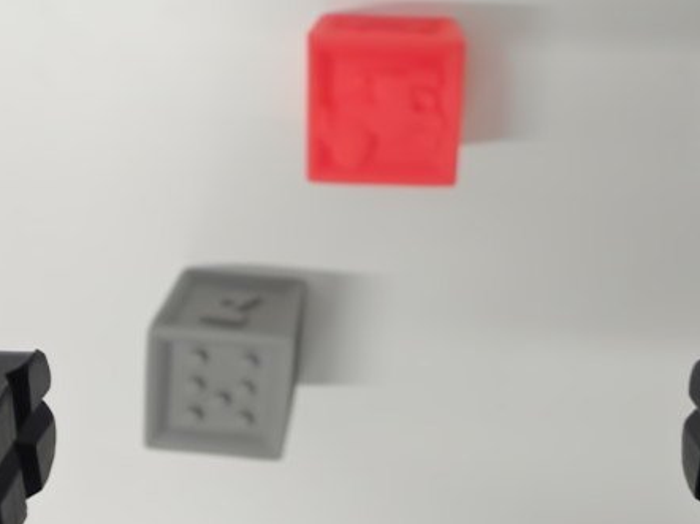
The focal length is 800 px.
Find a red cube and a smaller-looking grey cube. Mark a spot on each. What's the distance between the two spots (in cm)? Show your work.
Red cube: pixel (385, 75), depth ≈ 27.7 cm
Smaller-looking grey cube: pixel (224, 336), depth ≈ 30.4 cm
Offset across the image ≈ 11.4 cm
Depth offset = 30.4 - 27.7 = 2.7 cm
Straight-line distance = √(offset across the image² + depth offset²) = √(11.4² + 2.7²) = 11.7 cm
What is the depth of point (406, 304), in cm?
35.6
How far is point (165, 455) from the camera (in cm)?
37.9
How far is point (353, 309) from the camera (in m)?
0.36
